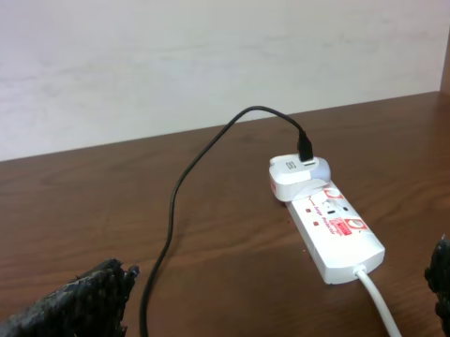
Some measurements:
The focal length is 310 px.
### Is the power strip at pixel (347, 251) still farther away than 72 mm along the line the tool tip is pointing?
yes

### Operator question: is the power strip at pixel (347, 251) to the gripper's left in this view?
no

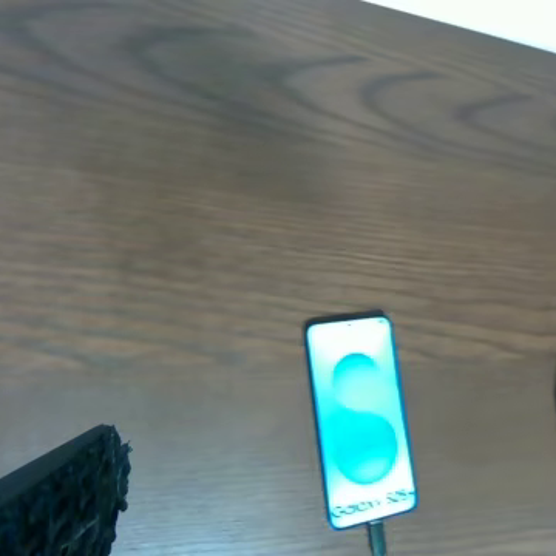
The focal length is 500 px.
### Is the phone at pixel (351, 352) still farther away than 600 mm along the line the tool tip is pointing?
no

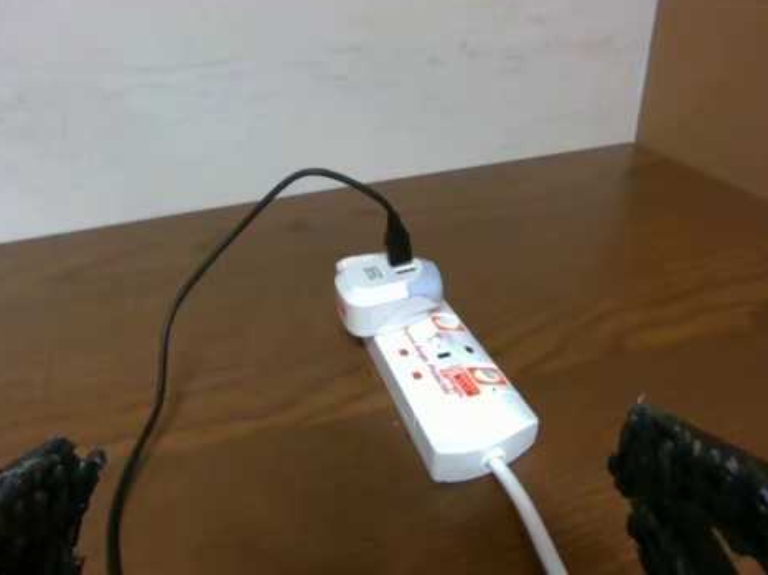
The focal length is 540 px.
### Is the power strip still farther away than 64 mm along the line the tool tip is pointing?
yes

